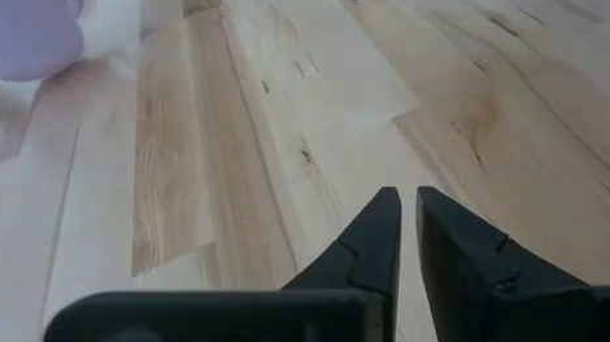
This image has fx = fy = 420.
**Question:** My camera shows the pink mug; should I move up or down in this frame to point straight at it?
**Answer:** up

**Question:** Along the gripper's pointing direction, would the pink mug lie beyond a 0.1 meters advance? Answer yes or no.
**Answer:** yes

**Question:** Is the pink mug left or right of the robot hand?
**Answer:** left

